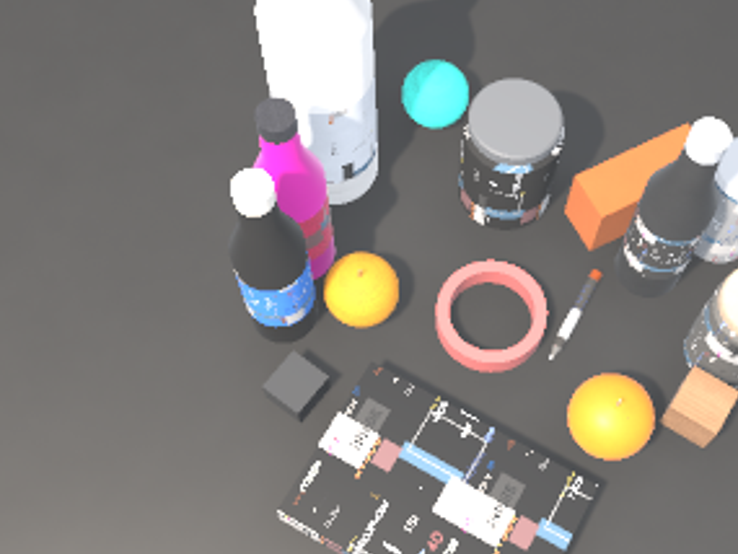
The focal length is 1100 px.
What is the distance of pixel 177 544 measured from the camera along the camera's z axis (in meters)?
0.910

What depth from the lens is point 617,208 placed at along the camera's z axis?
0.950 meters

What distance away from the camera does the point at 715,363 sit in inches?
35.73

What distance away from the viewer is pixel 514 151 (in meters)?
0.904

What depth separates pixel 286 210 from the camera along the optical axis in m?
0.879

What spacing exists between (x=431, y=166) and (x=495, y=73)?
0.125 m

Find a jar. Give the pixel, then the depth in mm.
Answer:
[508,154], 903 mm

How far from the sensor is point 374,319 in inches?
37.34

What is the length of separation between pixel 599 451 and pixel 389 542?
186 millimetres

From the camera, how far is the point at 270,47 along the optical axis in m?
0.838

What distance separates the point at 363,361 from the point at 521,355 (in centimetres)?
13.9

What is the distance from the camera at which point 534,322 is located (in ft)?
3.134

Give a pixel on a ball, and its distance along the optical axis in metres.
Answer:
(436, 94), 1.014 metres

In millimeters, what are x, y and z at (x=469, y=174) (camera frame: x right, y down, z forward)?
(89, -90, 960)

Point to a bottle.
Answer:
(270, 260)

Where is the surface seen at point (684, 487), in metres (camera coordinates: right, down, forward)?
(0.268, 0.179, 0.915)
